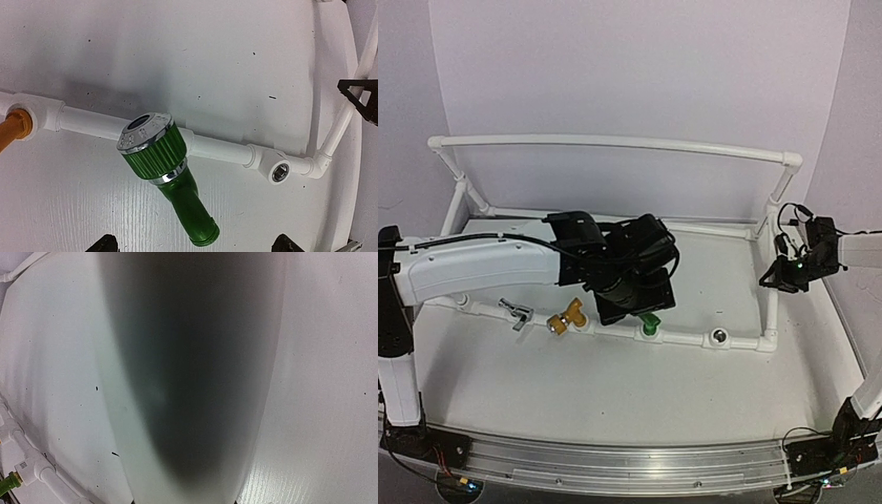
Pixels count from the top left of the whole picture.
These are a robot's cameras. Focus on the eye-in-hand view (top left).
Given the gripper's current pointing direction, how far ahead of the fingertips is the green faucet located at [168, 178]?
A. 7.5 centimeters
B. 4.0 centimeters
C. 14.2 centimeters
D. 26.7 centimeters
B
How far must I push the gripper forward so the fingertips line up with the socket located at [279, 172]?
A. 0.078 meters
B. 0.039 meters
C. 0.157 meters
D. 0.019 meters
C
